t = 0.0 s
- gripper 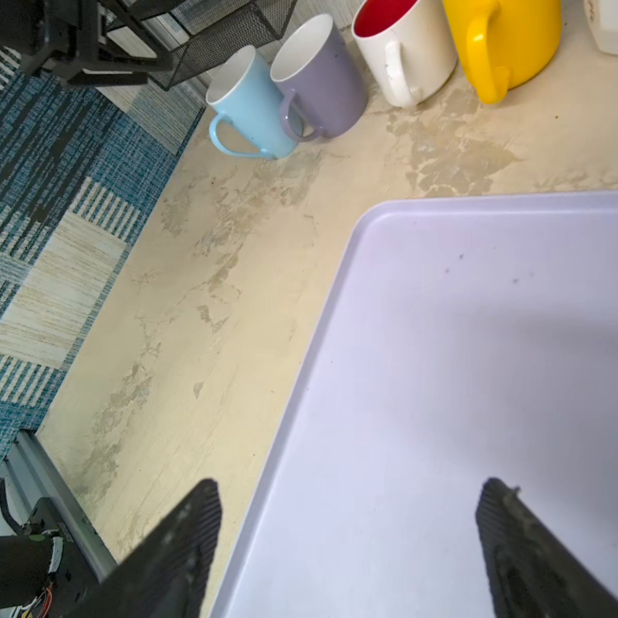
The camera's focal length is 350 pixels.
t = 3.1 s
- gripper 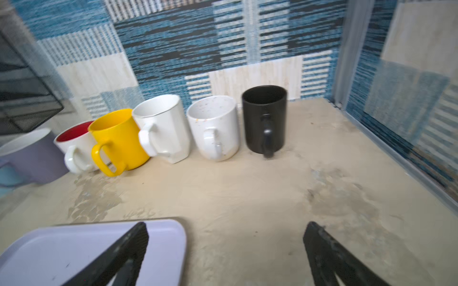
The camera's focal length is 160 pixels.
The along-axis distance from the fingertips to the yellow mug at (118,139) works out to 0.20 meters.
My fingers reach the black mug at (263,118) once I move 0.06 meters to the right, 0.00 meters up and 0.18 meters forward.
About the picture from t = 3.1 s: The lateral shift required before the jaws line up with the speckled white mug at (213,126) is 0.02 meters to the left.
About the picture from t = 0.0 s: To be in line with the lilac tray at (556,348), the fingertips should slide 0.13 meters to the right.
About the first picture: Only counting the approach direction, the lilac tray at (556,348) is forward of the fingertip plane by 0.12 meters.
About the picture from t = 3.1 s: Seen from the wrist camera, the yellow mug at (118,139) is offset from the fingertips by 0.19 meters to the left.
